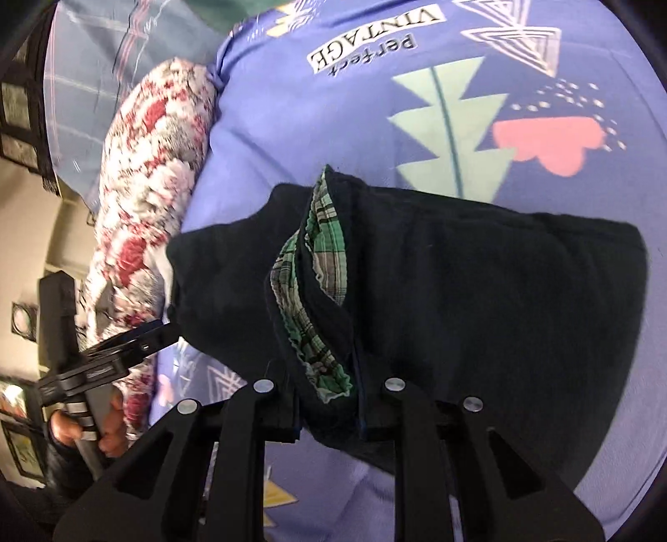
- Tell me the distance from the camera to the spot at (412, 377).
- 114 mm
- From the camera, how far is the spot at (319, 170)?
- 217 mm
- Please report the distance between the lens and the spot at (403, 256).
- 117 mm
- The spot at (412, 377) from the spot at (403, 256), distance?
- 59 mm
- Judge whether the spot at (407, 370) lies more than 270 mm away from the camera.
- nope
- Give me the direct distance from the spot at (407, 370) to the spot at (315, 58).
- 333 mm
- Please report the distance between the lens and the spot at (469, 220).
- 107 mm
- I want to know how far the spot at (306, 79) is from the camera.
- 241 mm
